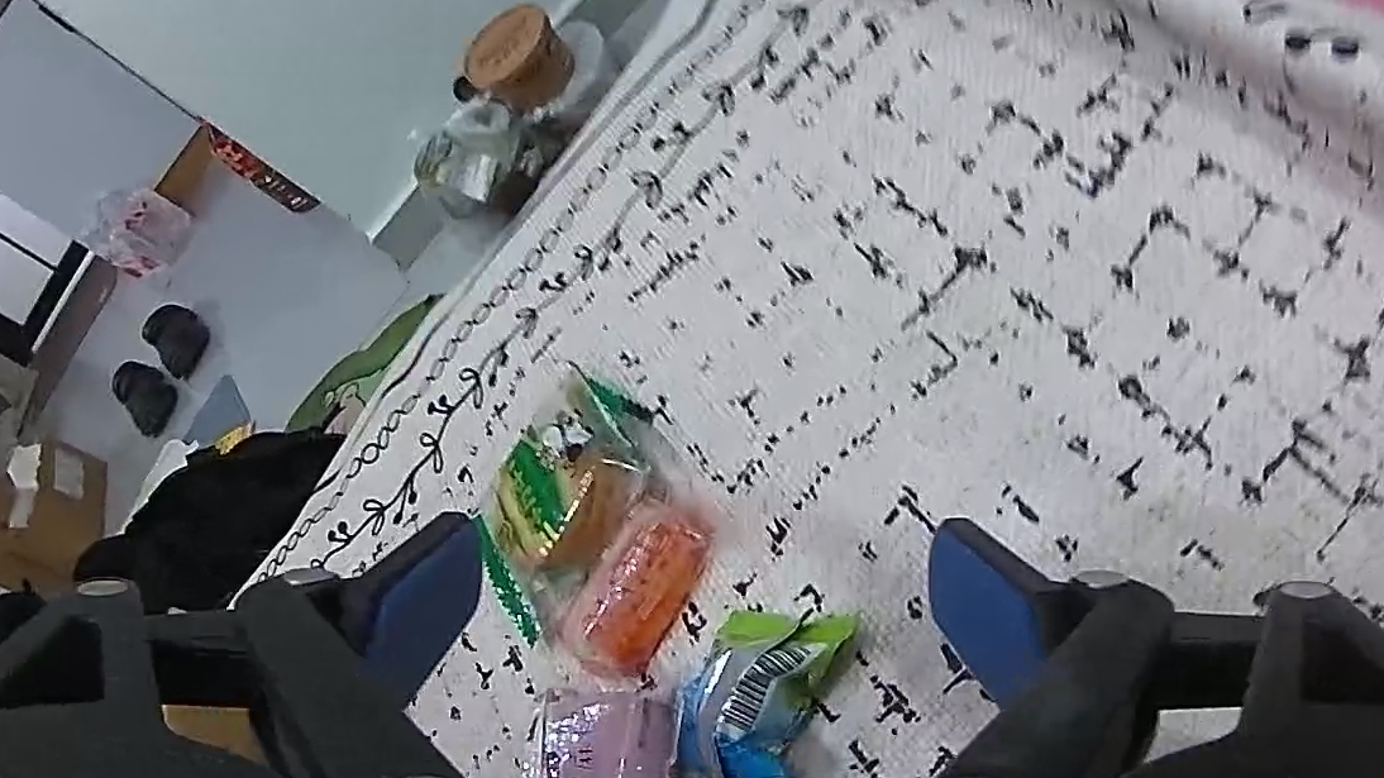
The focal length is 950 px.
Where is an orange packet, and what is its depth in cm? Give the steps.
Location: (644, 590)
Edges: (588, 672), (689, 500)
Apparent span = sqrt((689 - 588)^2 + (672 - 500)^2) = 199 px
Physical span: about 6.1 cm
Depth = focal length * physical span / apparent span = 950 * 6.1 / 199 = 29.1 cm
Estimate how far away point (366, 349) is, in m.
1.34
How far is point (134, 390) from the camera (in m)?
1.65
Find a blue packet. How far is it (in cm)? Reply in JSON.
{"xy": [764, 691], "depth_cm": 21.7}
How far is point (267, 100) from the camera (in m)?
1.19
